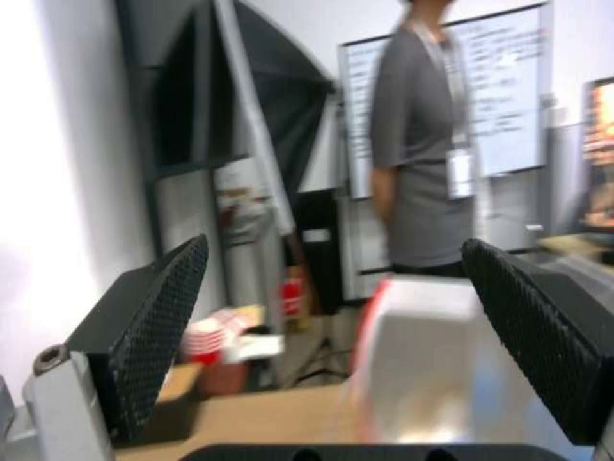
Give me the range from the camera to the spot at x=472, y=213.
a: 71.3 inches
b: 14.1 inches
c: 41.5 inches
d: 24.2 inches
c
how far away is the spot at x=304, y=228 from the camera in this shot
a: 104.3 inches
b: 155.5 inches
a
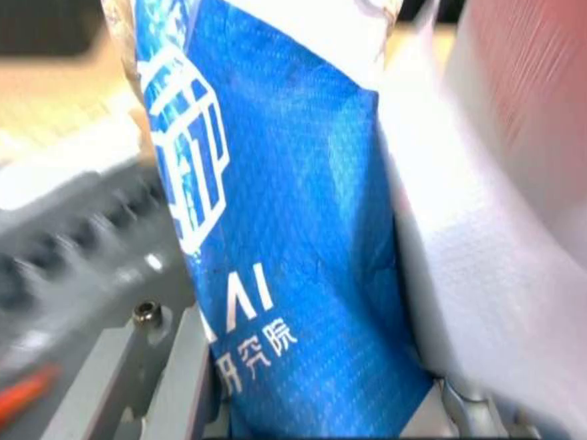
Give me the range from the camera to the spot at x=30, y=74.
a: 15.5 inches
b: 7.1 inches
a
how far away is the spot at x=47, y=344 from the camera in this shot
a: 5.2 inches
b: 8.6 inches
b
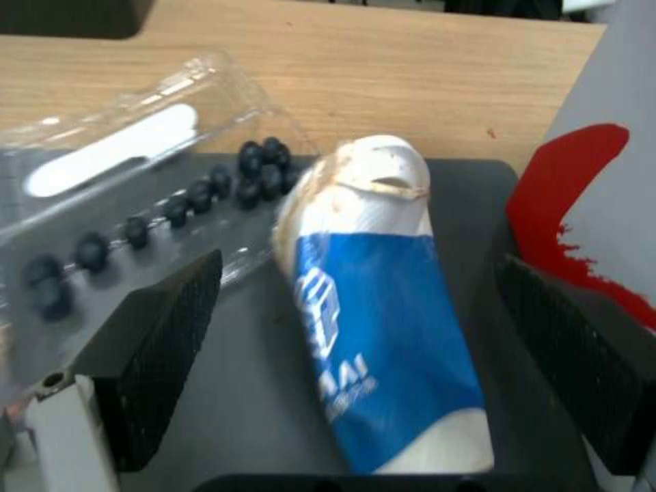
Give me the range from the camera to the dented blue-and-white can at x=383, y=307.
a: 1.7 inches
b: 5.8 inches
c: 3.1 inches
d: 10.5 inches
b
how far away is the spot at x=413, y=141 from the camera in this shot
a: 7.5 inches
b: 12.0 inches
b
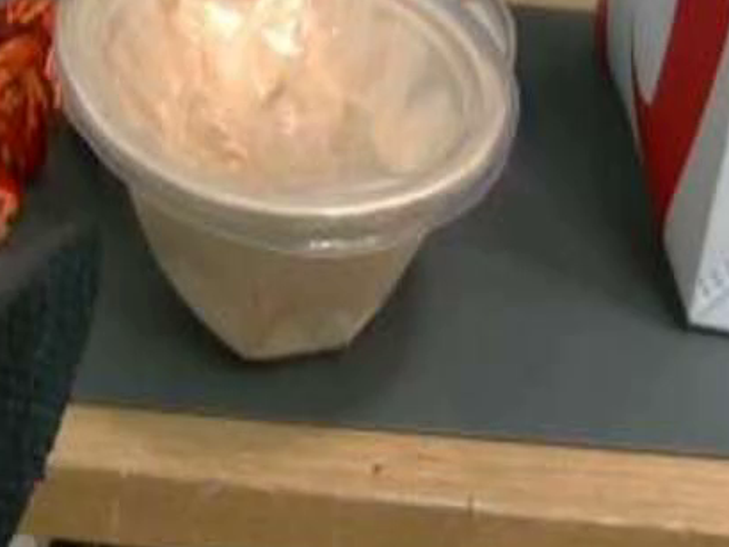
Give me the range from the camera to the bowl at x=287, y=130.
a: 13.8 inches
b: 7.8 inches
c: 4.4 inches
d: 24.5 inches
a
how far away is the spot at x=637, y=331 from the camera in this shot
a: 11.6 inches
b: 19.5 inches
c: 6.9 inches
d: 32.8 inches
a
